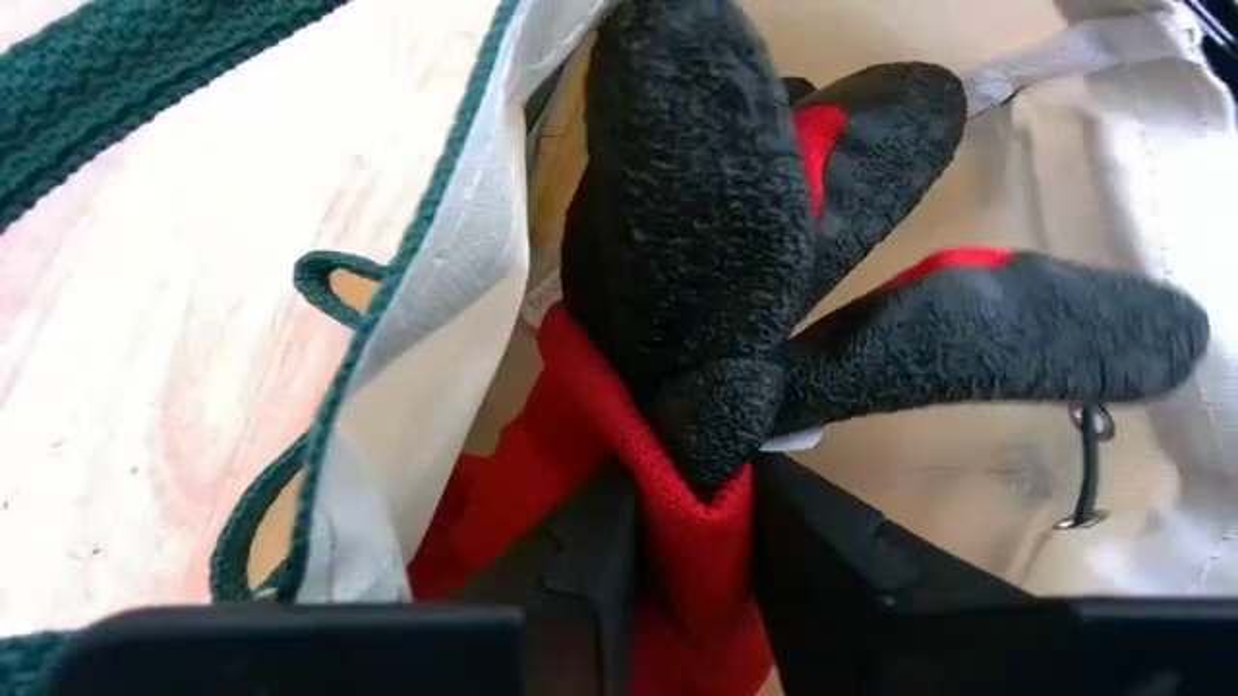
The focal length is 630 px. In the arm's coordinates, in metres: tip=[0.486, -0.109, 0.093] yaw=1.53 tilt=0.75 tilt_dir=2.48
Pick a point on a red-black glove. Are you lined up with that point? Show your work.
Red-black glove: at (776, 290)
Where the gripper would land if lowered vertically: (681, 462)
Offset right in the picture ≈ -0.006 m, ignoring height (the point only appears right of the landing spot because of the viewpoint)
Offset up in the picture ≈ 0.021 m
Picture right, in the arm's axes = (cos(yaw), sin(yaw)) = (cos(1.53), sin(1.53)) = (0.041, 0.999)
Picture up, in the arm's axes = (-sin(yaw), cos(yaw)) = (-0.999, 0.041)
Move = offset right · picture right + offset up · picture up = -0.006 · (0.041, 0.999) + 0.021 · (-0.999, 0.041) = (-0.021, -0.005) m
New position = tip + move = (0.486, -0.109) + (-0.021, -0.005) = (0.465, -0.114) m
Distance to move = √((-0.021)² + (-0.005)²) = 0.022 m
Lined up (within 0.02 m)? 0.022 ≥ 0.02, so no
